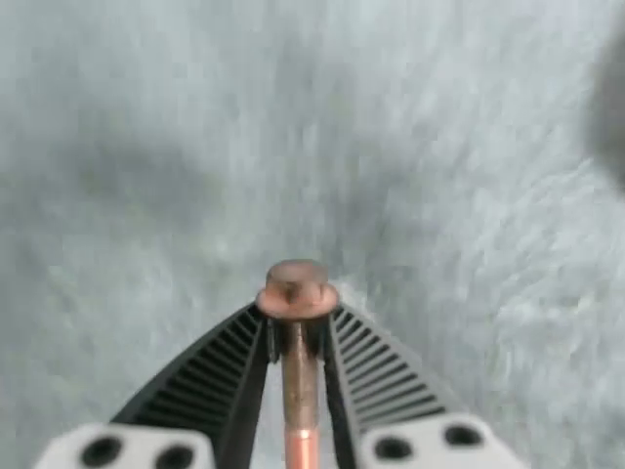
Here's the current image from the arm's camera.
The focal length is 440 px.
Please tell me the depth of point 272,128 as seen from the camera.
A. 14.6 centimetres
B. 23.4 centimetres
B.

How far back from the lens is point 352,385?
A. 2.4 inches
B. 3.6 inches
B.

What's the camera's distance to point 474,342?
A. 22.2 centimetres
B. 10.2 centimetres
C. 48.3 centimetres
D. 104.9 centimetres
A.

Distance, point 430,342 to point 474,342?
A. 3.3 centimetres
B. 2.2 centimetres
B.

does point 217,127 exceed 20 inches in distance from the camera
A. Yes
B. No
B.

